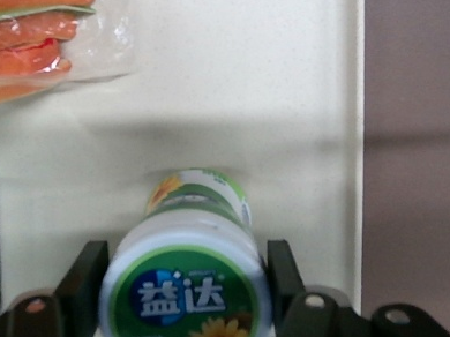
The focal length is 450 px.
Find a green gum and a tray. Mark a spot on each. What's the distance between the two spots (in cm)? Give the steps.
Green gum: pixel (185, 284), depth ≈ 13.4 cm
Tray: pixel (306, 0), depth ≈ 21.3 cm
Gap in the image plane ≈ 11.7 cm
Depth gap = 21.3 − 13.4 = 7.9 cm
Straight-line distance = √(gap in the image plane² + depth gap²) = √(11.7² + 7.9²) = 14.1 cm
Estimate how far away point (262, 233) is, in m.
0.23
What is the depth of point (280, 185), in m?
0.22
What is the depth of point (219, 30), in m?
0.22
